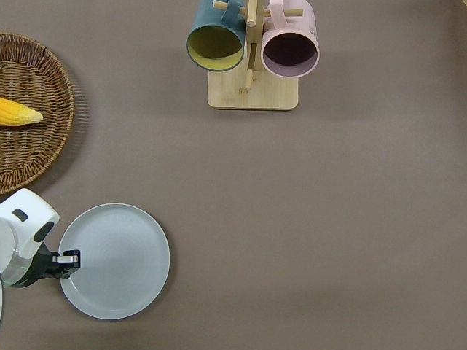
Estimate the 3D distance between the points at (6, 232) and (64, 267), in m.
0.19
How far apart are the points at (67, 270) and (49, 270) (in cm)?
2.9
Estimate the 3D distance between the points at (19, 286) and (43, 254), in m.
0.05
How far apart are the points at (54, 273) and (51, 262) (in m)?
0.05
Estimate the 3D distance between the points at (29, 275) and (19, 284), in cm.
1.9
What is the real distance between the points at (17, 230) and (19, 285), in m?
0.10
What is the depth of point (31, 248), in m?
0.64
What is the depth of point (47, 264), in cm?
70.6
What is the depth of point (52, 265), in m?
0.72
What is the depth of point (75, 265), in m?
0.74
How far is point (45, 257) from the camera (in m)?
0.70
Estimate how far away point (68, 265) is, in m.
0.75
